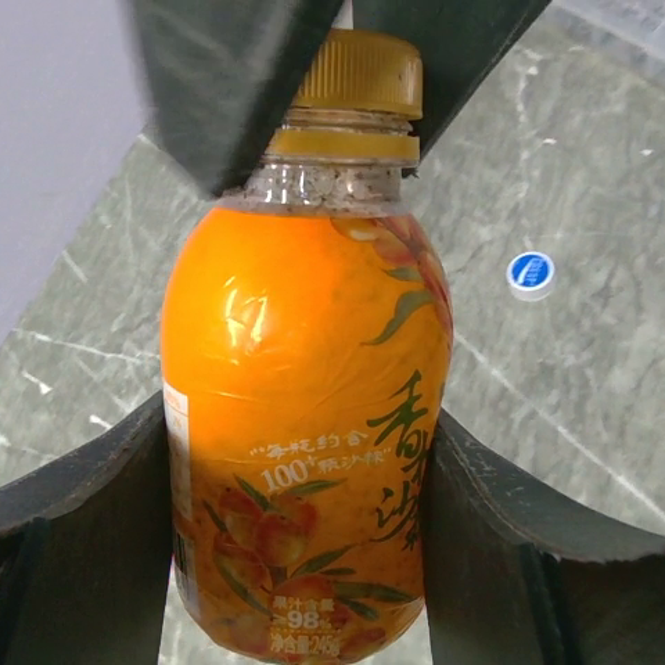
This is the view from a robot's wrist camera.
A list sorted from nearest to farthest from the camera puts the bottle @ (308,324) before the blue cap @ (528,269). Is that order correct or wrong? Correct
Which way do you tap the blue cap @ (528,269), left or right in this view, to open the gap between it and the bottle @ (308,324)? Right
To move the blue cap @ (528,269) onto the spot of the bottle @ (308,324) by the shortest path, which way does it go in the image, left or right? Left
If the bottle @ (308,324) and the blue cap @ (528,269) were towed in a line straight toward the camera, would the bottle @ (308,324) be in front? Yes
